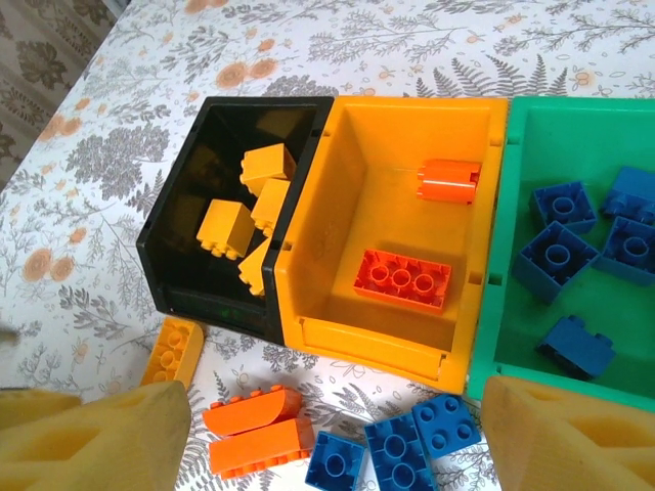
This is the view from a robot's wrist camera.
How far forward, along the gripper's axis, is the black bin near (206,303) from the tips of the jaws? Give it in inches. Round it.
7
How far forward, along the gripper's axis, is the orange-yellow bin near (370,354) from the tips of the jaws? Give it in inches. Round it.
5
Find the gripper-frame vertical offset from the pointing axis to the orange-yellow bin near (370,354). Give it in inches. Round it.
down 4
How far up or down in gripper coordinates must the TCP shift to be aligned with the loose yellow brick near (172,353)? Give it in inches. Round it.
down 6
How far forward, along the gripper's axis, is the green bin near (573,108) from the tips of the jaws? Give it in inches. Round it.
7
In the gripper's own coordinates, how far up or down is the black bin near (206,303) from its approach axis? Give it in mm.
down 94
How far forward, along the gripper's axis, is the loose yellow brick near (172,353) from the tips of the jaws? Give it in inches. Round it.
7
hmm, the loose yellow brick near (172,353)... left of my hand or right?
left
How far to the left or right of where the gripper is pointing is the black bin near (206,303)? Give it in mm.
left 93
